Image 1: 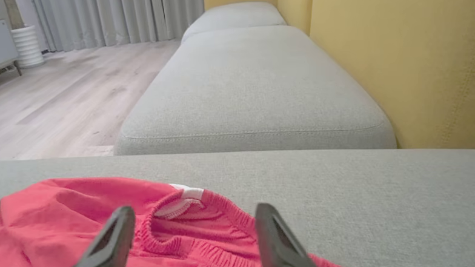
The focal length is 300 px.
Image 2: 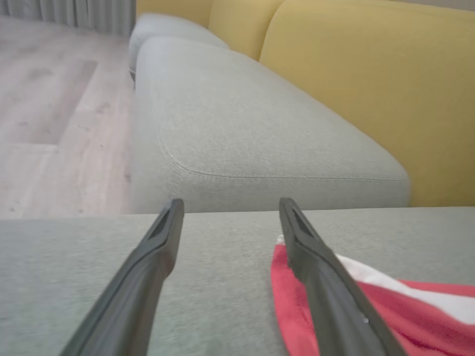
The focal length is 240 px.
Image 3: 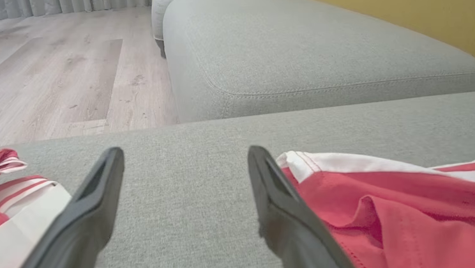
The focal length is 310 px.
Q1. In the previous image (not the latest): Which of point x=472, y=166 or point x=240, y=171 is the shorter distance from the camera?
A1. point x=240, y=171

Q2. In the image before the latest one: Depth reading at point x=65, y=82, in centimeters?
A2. 129.5 cm

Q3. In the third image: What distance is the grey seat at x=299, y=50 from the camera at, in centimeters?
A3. 61.6 cm

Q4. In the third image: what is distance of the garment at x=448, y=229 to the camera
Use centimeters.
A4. 19.1 cm

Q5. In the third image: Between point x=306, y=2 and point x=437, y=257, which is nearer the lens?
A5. point x=437, y=257

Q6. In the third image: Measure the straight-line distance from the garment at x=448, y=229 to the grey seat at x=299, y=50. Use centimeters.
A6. 47.6 cm

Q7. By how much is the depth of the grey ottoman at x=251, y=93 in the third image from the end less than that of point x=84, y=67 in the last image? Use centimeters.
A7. 91.7 cm

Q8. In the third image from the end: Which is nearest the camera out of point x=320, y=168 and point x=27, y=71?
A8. point x=320, y=168

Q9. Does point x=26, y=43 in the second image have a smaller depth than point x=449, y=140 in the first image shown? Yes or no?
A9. no

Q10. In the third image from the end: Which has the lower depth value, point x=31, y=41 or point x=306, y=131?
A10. point x=306, y=131

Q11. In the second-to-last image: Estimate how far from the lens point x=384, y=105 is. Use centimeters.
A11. 65.4 cm

